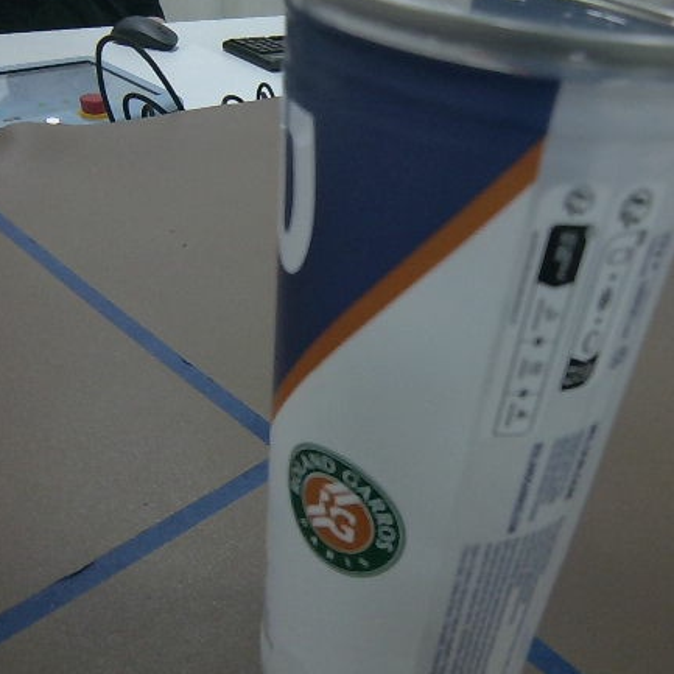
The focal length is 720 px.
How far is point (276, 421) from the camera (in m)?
0.151
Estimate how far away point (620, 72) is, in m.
0.088
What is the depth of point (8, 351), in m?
0.350
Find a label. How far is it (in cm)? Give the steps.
Location: (347, 520)
Opposite edges: (293, 454), (386, 568)
Size in the image = √((386 − 293)² + (568 − 454)²) = 147 px
Physical size ≈ 2.9 cm
Distance from the camera = focal length × physical size / size in the image = 720 × 2.9 / 147 = 14.2 cm
